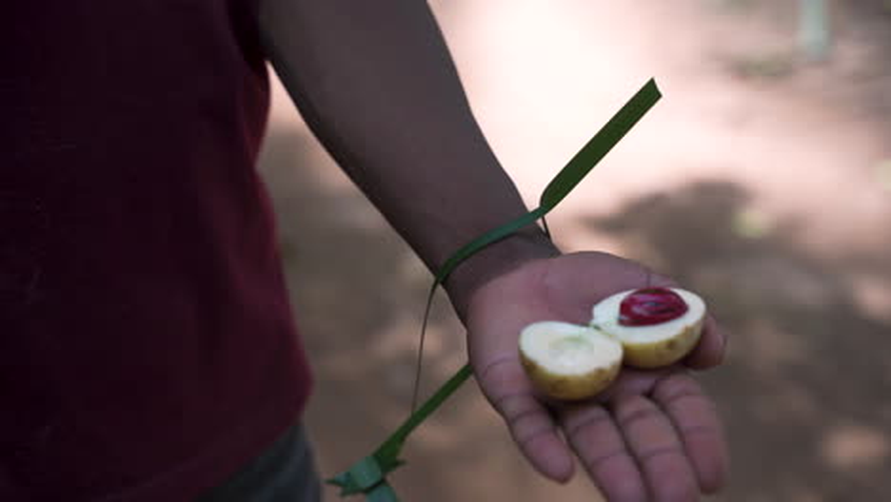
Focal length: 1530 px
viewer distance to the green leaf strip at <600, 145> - 0.795 meters
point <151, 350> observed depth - 0.779 meters
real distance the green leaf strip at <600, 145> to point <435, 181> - 0.088 meters
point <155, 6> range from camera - 0.735 meters
